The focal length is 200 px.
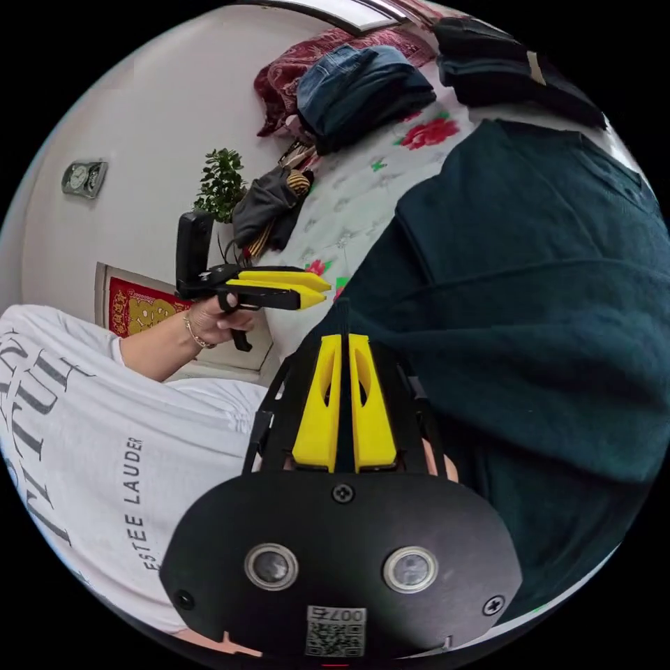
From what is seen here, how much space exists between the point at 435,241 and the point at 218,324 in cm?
26.7

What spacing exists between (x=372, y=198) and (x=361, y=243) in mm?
105

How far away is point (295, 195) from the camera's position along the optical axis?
490mm

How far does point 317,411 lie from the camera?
2.90 inches

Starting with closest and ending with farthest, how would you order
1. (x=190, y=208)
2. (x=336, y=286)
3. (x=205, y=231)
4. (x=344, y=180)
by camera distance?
(x=205, y=231)
(x=336, y=286)
(x=344, y=180)
(x=190, y=208)

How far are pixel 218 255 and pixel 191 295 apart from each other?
1347 millimetres

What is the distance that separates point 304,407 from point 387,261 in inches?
7.94

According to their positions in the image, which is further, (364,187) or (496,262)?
(364,187)

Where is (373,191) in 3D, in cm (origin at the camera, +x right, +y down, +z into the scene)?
(7.4, -27.2, 29.4)

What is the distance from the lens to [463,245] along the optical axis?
15.3 cm

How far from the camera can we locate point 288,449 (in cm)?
6.1

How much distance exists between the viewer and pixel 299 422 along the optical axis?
0.229 feet

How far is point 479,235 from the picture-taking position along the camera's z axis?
0.466 ft

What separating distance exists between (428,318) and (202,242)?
10.29 inches

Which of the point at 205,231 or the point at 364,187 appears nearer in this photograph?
the point at 205,231

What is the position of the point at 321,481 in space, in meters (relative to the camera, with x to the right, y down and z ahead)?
(-0.003, 0.039, 0.047)

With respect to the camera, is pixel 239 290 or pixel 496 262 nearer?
pixel 496 262

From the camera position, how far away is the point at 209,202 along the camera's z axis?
71.2 cm

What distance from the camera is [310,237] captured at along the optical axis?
41.5cm

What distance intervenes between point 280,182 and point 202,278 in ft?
1.578

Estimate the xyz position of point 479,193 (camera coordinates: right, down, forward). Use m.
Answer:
(0.162, -0.162, 0.143)

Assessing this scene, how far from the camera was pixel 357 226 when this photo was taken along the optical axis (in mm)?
300

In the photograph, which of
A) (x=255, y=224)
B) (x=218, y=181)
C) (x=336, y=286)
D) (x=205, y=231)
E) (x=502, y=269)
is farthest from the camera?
(x=218, y=181)
